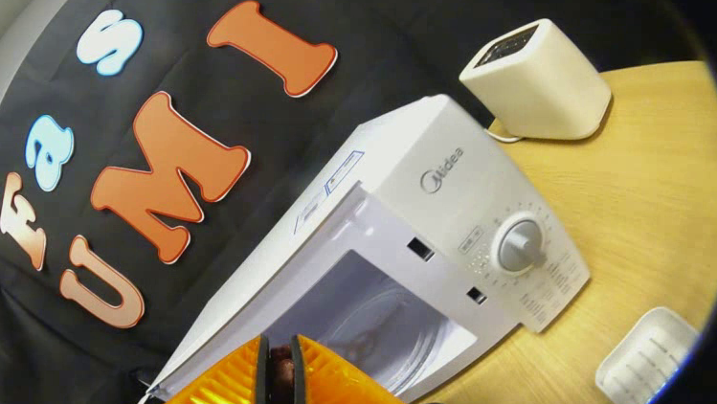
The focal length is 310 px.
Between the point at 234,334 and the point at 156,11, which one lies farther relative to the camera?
the point at 156,11

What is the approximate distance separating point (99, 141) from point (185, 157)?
0.258 m

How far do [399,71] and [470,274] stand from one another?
1.817 feet

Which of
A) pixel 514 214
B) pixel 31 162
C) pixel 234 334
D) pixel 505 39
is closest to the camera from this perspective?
pixel 514 214

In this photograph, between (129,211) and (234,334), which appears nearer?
(234,334)

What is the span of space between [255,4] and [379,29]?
0.289 metres

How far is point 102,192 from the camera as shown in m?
0.544

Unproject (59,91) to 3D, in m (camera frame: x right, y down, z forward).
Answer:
(-0.775, -0.359, 0.475)

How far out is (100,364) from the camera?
621 millimetres

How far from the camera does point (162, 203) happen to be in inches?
22.60

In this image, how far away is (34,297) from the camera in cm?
53.7

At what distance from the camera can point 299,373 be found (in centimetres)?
9.7

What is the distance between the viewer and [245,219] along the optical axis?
0.610 m

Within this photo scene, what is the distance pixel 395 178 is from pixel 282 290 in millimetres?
114

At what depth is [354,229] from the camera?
0.643ft

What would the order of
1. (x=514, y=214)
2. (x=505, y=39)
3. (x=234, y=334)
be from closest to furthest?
(x=514, y=214)
(x=234, y=334)
(x=505, y=39)

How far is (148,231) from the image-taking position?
0.581 meters

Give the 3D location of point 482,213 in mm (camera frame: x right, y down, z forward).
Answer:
(76, 7, 176)

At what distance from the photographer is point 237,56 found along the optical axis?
0.549m

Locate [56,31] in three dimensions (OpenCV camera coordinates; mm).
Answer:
(-841, -615, 427)

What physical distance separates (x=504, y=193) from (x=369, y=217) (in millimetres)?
88

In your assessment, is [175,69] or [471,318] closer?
[471,318]

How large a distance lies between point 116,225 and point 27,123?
511mm
